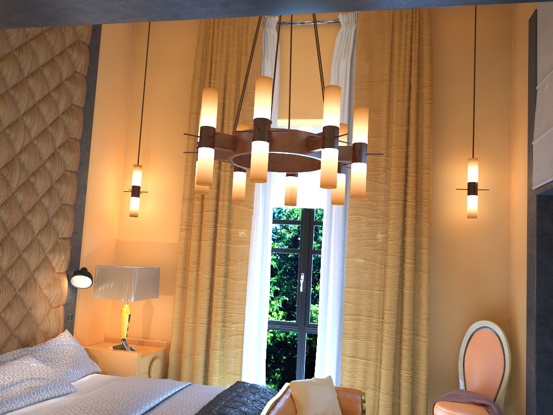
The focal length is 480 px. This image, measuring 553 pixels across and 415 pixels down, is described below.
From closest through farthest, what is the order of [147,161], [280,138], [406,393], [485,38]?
1. [280,138]
2. [406,393]
3. [485,38]
4. [147,161]

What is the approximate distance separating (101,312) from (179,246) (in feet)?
3.50

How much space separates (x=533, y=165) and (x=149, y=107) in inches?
148

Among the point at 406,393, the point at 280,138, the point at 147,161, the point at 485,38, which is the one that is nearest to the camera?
the point at 280,138

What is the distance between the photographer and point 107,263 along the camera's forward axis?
495 centimetres

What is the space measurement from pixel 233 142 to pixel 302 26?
2.78 meters

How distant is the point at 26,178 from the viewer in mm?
3643

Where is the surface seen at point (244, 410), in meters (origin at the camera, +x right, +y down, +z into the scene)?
(-0.20, 1.23, 3.05)

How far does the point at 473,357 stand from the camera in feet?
13.5

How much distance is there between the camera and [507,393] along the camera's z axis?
423cm

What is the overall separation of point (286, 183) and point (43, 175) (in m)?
1.99

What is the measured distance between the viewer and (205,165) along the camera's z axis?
258 cm

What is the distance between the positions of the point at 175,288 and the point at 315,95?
2.38 m

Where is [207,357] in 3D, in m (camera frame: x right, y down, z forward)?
(-0.67, 1.37, 4.66)

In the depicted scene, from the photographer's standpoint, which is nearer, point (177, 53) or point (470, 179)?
point (470, 179)

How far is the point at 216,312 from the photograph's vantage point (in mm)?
4599

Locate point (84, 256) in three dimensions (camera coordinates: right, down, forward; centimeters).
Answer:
(-182, 37, 455)

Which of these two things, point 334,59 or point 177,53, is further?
point 177,53

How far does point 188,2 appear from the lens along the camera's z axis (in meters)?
1.05

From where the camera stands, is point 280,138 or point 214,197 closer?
point 280,138

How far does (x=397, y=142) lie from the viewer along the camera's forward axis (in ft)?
14.5

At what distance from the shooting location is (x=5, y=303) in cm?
347

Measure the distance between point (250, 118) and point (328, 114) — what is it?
7.94ft
